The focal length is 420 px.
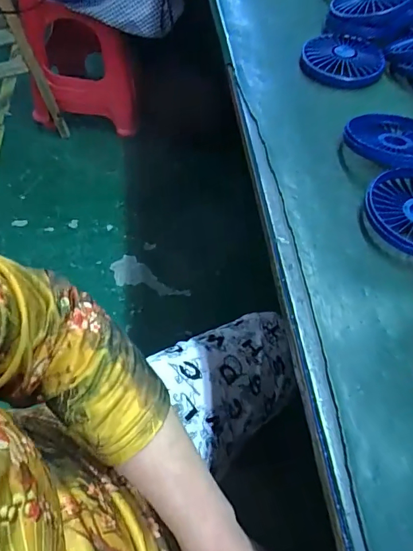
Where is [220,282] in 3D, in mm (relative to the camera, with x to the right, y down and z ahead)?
(38, 18, 1153)

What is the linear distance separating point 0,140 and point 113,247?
607 mm

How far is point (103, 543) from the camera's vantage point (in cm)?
23.6

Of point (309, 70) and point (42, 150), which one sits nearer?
point (309, 70)

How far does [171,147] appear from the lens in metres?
1.406

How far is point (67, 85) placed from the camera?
4.272 feet

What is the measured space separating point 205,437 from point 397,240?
0.282 meters

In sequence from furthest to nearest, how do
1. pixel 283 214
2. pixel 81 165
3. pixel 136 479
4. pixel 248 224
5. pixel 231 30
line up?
pixel 81 165 → pixel 248 224 → pixel 231 30 → pixel 283 214 → pixel 136 479

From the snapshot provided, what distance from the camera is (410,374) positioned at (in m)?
0.269

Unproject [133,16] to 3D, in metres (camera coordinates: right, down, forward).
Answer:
(-0.199, -0.709, 1.157)

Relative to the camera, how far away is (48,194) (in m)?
1.288

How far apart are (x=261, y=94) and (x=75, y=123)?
1141mm

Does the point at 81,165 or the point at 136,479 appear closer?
the point at 136,479

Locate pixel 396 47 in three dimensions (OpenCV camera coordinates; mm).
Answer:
(205, -245, 455)

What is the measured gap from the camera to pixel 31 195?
4.244ft

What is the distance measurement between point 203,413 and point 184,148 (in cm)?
111.6

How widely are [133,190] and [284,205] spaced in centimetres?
102.6

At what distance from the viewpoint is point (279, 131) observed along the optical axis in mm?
402

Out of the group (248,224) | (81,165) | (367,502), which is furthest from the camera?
(81,165)

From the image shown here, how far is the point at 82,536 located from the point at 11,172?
4.376 ft

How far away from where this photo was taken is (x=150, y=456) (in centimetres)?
29.6

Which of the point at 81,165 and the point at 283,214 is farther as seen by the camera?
the point at 81,165

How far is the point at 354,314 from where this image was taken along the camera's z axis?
29.2cm
